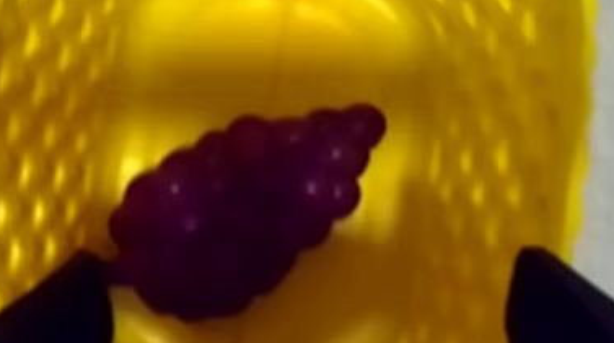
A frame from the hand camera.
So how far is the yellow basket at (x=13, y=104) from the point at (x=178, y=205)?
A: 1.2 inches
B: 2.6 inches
B: 2.6 inches
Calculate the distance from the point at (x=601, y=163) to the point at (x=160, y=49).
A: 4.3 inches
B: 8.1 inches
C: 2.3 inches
B: 8.1 inches
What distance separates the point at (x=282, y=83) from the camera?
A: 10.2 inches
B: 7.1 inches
A: 10.2 inches
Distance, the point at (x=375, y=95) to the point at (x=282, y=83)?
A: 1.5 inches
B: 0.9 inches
A: 1.5 inches
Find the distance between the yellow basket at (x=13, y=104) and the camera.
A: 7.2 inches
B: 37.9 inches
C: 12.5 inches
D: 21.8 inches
A: 7.2 inches
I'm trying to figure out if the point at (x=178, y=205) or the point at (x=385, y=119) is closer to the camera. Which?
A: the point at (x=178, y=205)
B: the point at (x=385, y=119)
A: the point at (x=178, y=205)
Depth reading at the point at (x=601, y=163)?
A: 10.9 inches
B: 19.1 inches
A: 10.9 inches
